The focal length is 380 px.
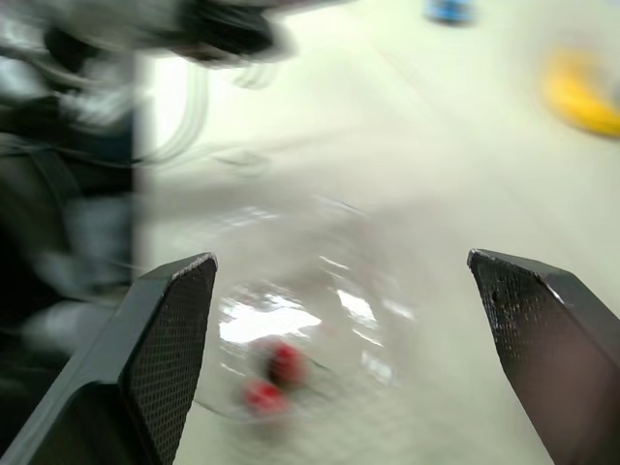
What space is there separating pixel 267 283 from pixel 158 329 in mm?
293

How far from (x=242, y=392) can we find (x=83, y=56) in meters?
0.302

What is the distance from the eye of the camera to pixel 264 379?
298 mm

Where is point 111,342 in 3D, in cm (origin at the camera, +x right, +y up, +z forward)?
(-3.1, -1.7, 6.0)

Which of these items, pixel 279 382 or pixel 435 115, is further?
pixel 435 115

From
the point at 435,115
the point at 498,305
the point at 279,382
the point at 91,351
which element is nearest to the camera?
the point at 91,351

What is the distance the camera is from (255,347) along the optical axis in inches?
12.45

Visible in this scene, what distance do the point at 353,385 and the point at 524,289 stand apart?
23.3 cm

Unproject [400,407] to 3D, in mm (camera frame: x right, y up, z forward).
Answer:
(64, -125, 268)

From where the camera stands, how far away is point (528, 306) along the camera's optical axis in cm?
7.6

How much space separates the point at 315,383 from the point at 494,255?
229 millimetres

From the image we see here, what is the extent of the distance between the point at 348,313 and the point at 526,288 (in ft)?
0.832

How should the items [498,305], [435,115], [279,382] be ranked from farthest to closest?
[435,115] → [279,382] → [498,305]

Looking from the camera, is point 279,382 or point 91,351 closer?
point 91,351

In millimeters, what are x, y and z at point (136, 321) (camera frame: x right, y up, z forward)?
(-29, -15, 63)

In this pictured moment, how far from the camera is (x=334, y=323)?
0.320 meters

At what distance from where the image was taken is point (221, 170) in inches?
18.30

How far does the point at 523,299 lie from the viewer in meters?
0.078

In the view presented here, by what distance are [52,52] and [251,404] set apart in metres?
0.324

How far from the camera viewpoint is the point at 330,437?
264mm

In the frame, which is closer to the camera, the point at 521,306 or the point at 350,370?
the point at 521,306

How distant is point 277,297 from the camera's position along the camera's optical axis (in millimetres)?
344

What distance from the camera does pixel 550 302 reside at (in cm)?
6.9
